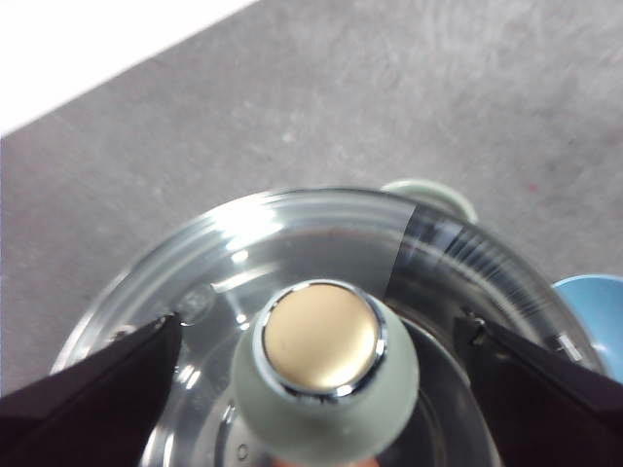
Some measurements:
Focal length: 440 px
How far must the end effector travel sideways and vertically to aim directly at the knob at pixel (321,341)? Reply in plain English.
1 mm right and 14 mm down should do it.
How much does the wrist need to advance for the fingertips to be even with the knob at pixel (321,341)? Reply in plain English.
Looks like 12 mm.
